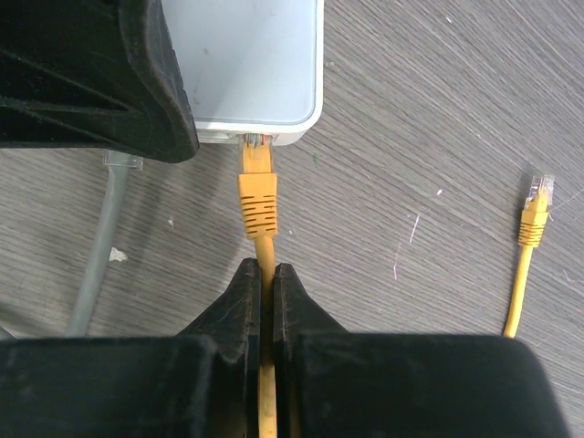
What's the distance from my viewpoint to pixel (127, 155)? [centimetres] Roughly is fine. 16 cm.
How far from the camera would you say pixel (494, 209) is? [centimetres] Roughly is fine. 24 cm.
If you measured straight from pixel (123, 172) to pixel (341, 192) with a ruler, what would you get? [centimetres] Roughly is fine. 10 cm.
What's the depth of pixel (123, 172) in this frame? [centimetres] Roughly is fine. 16 cm.
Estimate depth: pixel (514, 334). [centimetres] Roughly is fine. 26 cm.
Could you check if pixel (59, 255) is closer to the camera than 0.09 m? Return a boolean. False
